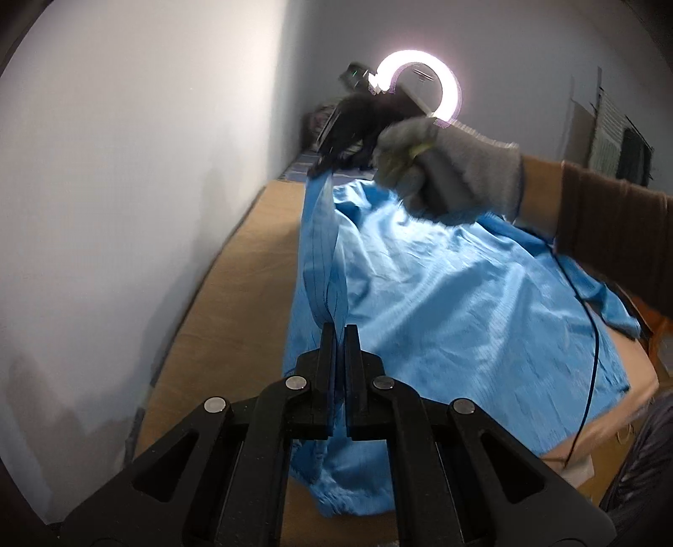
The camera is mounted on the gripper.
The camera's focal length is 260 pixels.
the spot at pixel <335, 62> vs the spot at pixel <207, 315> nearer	The spot at pixel <207, 315>
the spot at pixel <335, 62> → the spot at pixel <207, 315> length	1480 millimeters
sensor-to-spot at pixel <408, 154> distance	217 millimeters
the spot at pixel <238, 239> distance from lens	426 millimeters
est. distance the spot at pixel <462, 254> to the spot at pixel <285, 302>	344 millimeters
